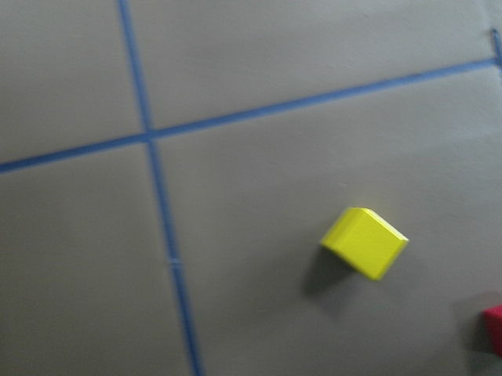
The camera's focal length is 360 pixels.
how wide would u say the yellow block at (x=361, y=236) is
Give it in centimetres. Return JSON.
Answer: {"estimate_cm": 6.8}
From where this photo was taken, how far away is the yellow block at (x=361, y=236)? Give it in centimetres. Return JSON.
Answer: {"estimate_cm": 33.9}
